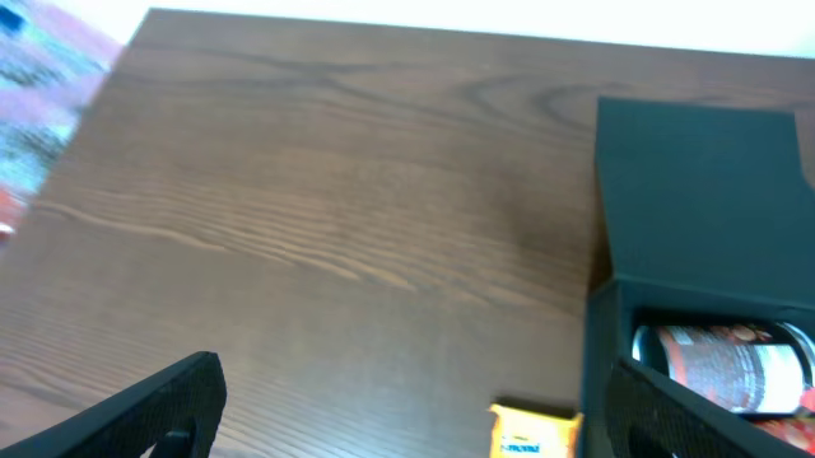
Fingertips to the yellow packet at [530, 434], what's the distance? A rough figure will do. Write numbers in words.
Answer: thirty centimetres
